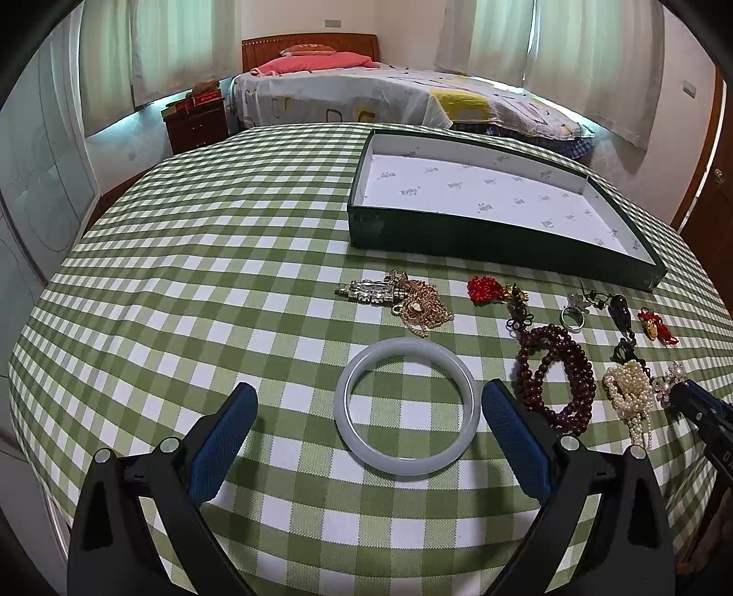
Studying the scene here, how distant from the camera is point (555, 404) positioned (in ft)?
0.42

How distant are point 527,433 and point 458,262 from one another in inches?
5.72

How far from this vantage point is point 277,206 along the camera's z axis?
0.24 metres

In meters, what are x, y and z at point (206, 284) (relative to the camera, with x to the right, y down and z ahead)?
(-0.117, -0.016, 0.177)

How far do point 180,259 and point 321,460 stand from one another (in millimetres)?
193

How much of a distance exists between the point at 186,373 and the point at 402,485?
12.9 centimetres

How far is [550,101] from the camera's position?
1119 mm

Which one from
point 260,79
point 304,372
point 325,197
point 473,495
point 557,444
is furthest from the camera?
point 260,79

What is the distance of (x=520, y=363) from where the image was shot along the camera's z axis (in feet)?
0.46

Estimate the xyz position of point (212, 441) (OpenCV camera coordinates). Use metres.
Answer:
(-0.050, 0.042, 0.071)

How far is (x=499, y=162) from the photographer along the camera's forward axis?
31.6 cm

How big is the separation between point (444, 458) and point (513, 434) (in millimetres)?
38

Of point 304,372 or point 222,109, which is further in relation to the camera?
point 222,109

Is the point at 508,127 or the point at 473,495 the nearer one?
the point at 473,495

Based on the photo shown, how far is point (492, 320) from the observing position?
0.17 m

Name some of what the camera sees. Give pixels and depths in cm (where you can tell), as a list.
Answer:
- pale jade bangle (407, 407)
- dark green box (500, 250): 18.9 cm
- red knot charm (485, 289): 17.1 cm

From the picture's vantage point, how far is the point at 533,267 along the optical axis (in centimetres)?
19.8

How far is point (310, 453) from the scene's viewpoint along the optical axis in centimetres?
11.3
